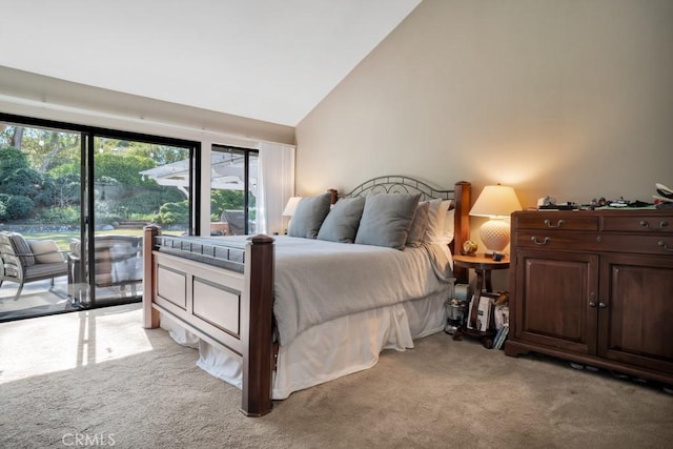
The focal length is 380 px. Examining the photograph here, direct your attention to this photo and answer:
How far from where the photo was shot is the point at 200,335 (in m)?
2.37

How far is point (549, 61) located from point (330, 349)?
2.67 meters

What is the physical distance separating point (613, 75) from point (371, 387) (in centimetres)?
263

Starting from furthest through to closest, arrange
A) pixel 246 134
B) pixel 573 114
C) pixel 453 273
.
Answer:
pixel 246 134 > pixel 453 273 > pixel 573 114

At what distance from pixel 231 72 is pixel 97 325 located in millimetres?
2708

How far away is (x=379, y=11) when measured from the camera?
3.74 meters

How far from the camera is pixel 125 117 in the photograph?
3.84m

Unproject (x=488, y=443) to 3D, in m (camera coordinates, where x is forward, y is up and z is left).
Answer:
(1.62, -0.93, -0.65)

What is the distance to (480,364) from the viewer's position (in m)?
2.51

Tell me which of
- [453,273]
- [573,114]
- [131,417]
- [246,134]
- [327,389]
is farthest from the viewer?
[246,134]

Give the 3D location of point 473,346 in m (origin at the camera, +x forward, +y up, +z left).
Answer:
(2.87, -0.91, -1.03)

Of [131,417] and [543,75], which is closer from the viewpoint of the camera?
[131,417]

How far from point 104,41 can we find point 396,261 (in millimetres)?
3008

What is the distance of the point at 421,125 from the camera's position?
148 inches

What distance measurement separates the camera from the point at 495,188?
2.99 metres

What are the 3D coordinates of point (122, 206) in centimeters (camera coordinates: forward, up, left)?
(404, 19, 226)

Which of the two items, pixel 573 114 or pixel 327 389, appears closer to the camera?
pixel 327 389

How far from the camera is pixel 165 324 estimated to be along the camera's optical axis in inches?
123

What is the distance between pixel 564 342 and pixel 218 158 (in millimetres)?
4036

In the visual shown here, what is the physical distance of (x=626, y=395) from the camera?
6.82 ft

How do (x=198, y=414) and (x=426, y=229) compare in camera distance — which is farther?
(x=426, y=229)

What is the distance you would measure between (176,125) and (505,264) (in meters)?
3.57

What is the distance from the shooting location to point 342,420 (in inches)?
71.0
